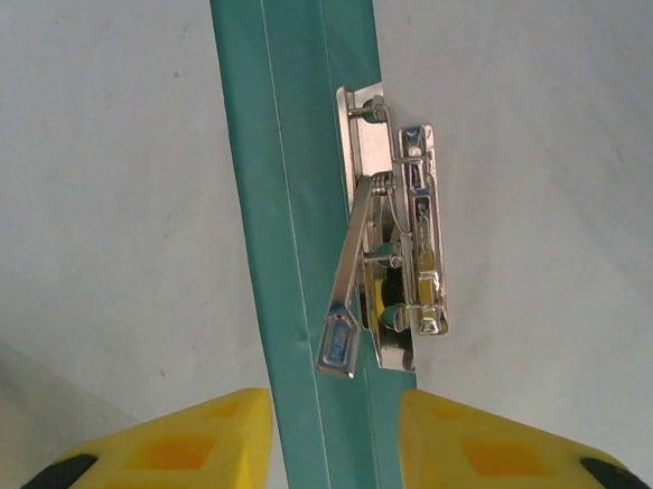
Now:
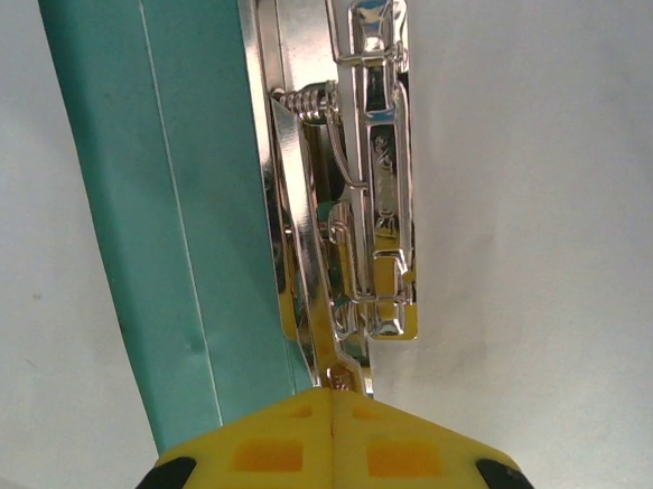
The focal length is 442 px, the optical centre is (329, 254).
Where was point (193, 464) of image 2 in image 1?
on the gripper
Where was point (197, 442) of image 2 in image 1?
on the gripper
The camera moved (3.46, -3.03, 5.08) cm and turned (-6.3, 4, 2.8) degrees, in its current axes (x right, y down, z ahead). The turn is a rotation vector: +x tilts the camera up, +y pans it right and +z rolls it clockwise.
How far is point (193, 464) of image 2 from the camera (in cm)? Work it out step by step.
In image 1: it moves with the camera, so can't triangulate
Depth by eye ≈ 6.2 cm
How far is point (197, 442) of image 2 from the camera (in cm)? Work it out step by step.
In image 1: it moves with the camera, so can't triangulate
Depth by eye ≈ 6.8 cm
